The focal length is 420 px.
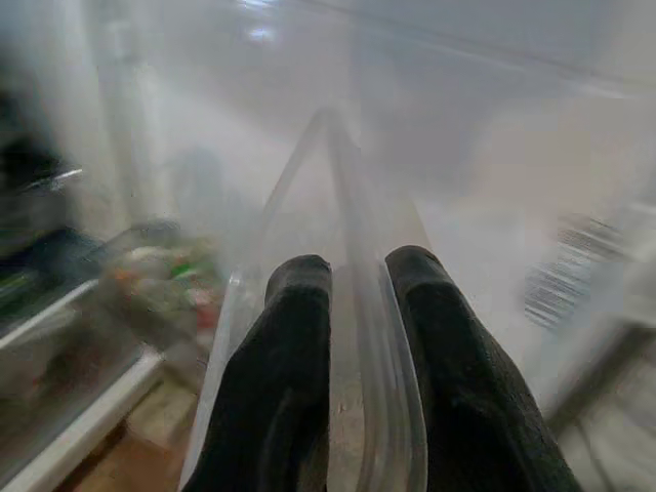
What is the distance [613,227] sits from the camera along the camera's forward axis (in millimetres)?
246

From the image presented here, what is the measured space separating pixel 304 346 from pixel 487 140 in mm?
245

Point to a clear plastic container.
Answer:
(349,256)

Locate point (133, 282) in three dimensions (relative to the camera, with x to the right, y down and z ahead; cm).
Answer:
(-23.5, 5.1, 49.8)

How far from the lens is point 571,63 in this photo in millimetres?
226

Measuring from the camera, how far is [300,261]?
0.088 meters

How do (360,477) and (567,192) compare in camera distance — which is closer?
(360,477)

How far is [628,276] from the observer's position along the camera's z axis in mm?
248

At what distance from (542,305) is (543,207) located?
0.248ft

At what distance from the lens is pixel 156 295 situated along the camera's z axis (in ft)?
1.619

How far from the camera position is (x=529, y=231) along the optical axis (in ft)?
0.904

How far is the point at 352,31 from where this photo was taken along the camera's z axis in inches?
11.58

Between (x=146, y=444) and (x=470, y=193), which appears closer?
(x=470, y=193)

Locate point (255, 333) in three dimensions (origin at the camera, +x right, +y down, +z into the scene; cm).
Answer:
(-1.2, 1.6, 6.8)

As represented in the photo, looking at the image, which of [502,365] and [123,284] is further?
[123,284]

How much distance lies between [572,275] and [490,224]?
62mm

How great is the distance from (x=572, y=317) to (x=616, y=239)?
65 millimetres

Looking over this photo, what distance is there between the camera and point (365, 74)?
298mm
